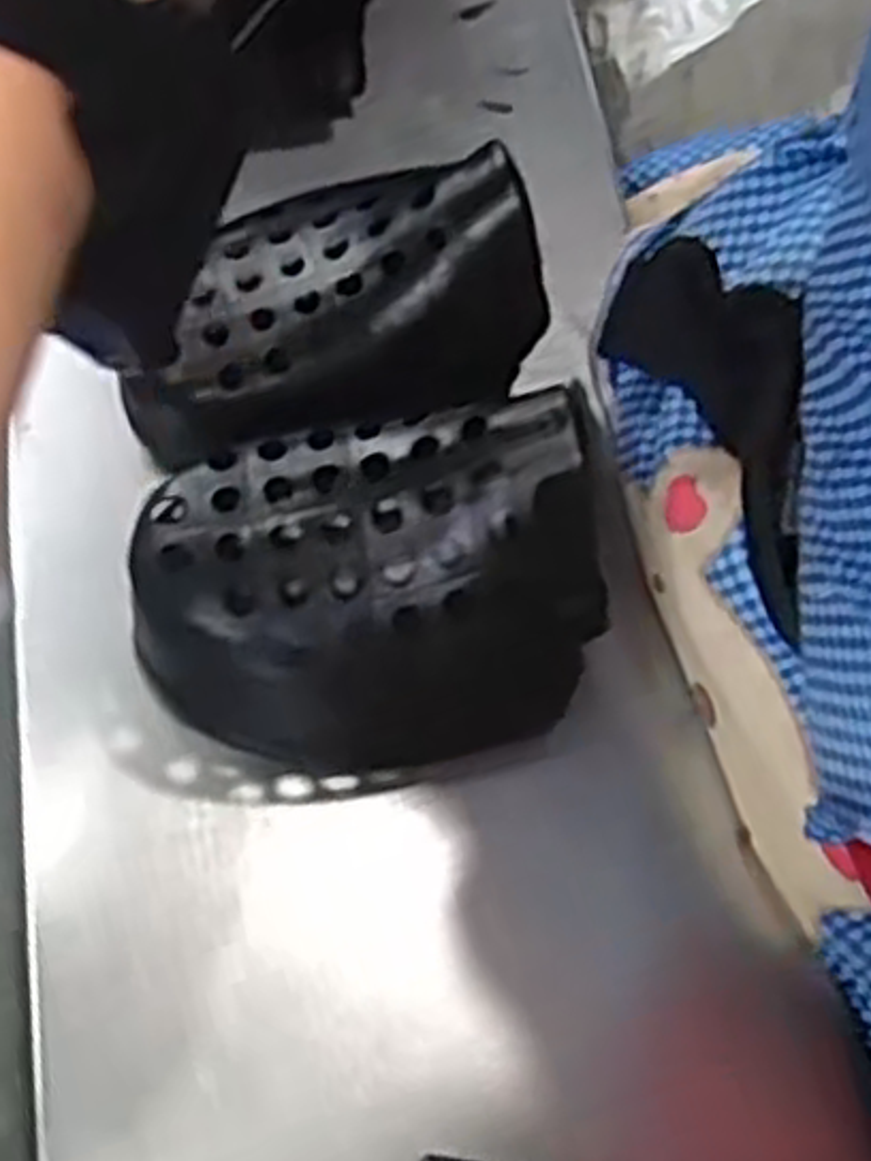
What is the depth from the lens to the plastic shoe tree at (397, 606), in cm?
41.0
